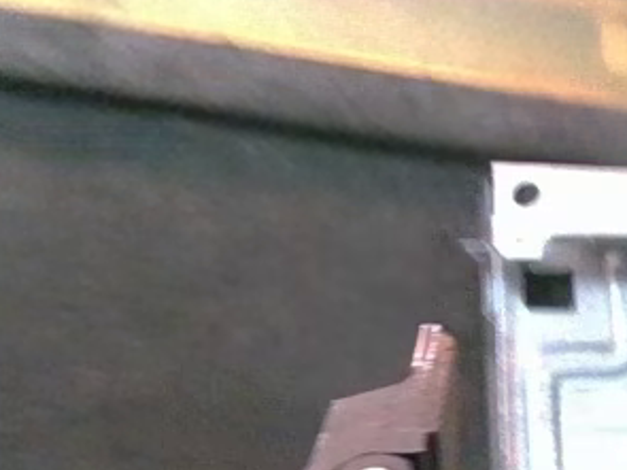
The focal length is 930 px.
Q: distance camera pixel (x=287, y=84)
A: 10.4 in
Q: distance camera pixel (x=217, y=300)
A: 9.7 in
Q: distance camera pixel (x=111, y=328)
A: 9.6 in
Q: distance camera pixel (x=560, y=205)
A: 9.8 in
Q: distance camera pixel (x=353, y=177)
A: 10.3 in
